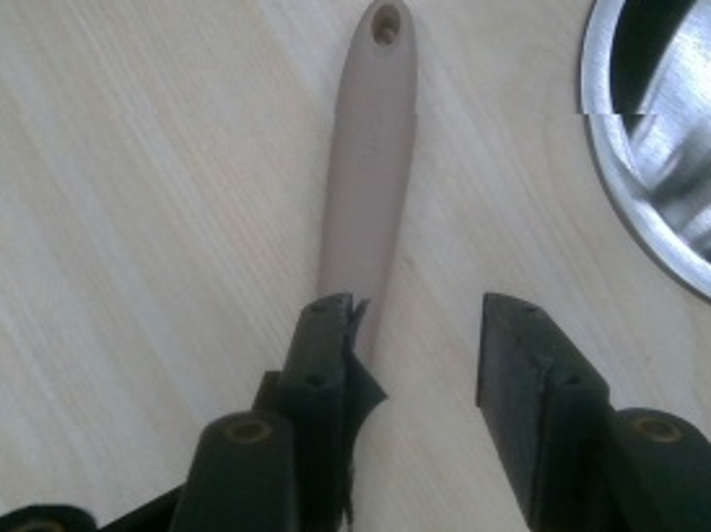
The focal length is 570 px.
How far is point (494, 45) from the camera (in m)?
0.177
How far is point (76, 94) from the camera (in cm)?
17.5
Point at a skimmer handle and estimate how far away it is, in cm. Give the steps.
Pixel: (367, 157)
Opposite edges: (327, 175), (405, 184)
Size in the image = sqrt((405 - 327)^2 + (184 - 175)^2) = 79 px
True size ≈ 2.3 cm
Distance = focal length * true size / size in the image = 570 * 2.3 / 79 = 16.6 cm
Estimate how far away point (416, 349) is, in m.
0.173
